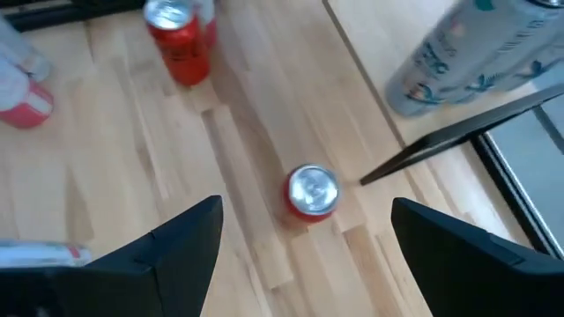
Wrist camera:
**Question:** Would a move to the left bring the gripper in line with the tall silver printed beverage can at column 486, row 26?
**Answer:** no

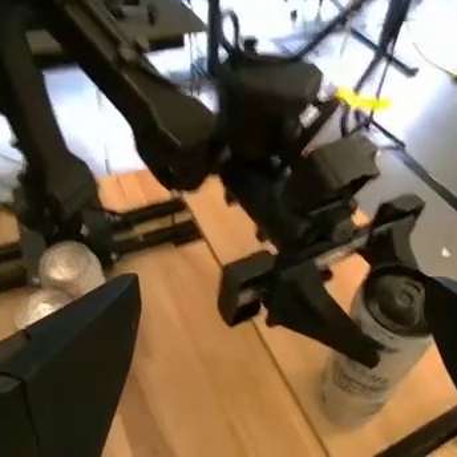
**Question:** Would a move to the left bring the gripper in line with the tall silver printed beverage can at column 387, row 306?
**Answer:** no

